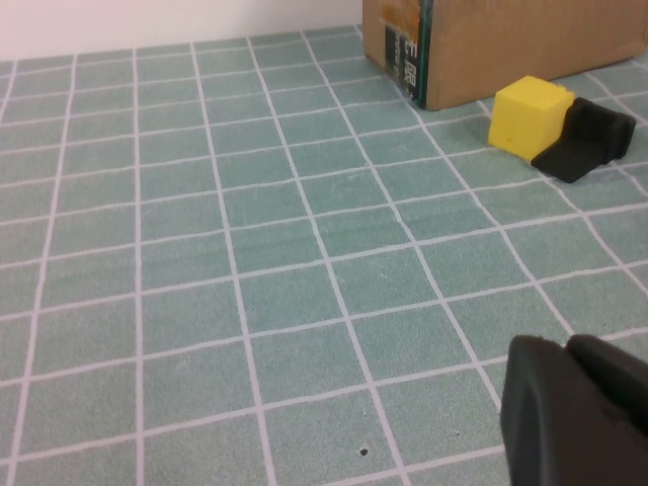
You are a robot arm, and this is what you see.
**Question:** On the image's horizontal axis, does the notched black block at (594,139) fall left or right of the cardboard box at (451,51)?
**Answer:** right

**Question:** The cardboard box at (451,51) remains still. In the picture, must the notched black block at (594,139) travel down or up to get to it?
**Answer:** up

**Question:** Looking at the gripper camera image, is the yellow cube at (532,106) wider than 3 cm? (Y/N)
**Answer:** Y

**Question:** I'm curious, is the notched black block at (594,139) narrower than 1.6 cm? (Y/N)
**Answer:** N

**Question:** The location of the cardboard box at (451,51): how do I move the yellow cube at (532,106) there, using the camera's left/right, up/down and forward/back? (Unit: cm) Count left and up and forward as positive.
**Answer:** [+4.0, +5.0, +4.8]

